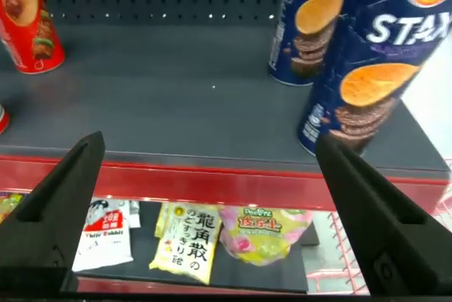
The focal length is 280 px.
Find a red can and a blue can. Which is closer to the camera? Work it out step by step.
Red can: at (19, 17), depth: about 32.2 cm
Blue can: at (390, 33), depth: about 17.1 cm
Depths: 17.1 < 32.2
Answer: blue can
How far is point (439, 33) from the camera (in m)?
0.168
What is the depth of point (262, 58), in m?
0.391
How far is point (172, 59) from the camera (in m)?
0.396
